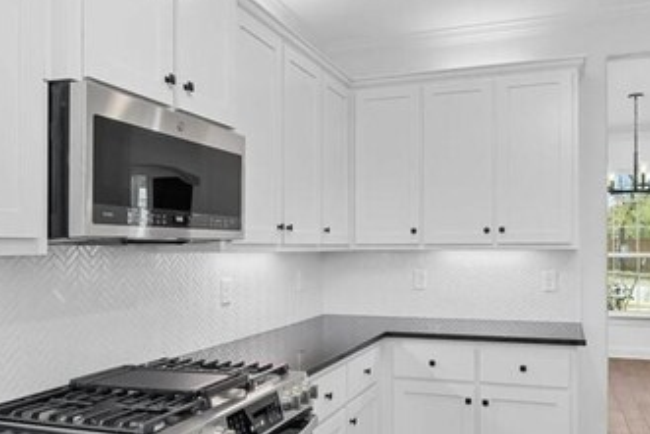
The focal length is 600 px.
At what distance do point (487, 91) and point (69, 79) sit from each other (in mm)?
2453

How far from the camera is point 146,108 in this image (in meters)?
1.72

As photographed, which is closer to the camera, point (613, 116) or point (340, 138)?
point (340, 138)

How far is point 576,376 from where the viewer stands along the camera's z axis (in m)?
2.95

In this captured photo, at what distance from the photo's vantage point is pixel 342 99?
357 cm

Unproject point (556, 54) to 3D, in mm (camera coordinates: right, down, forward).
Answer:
(1434, -1004, 3557)

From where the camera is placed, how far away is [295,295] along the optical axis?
360 centimetres

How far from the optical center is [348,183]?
145 inches

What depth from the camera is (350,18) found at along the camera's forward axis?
366 centimetres

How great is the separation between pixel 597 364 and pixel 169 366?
247cm

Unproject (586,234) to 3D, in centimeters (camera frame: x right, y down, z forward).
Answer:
(156, 10, 342)

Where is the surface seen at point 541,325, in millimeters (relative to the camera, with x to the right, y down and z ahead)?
(1275, 634, 3399)

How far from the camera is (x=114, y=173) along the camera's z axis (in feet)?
5.27

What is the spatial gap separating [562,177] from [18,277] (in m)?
2.64

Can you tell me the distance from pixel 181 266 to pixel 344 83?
5.25 ft

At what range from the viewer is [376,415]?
3167mm

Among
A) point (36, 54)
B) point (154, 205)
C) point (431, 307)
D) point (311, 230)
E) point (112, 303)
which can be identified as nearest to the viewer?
point (36, 54)

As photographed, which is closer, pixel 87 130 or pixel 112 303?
pixel 87 130

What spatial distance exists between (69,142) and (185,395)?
78cm

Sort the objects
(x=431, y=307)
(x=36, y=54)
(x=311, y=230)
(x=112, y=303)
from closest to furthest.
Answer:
(x=36, y=54), (x=112, y=303), (x=311, y=230), (x=431, y=307)

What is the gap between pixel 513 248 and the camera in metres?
3.33

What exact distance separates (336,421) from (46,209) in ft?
5.32

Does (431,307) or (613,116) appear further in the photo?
(613,116)
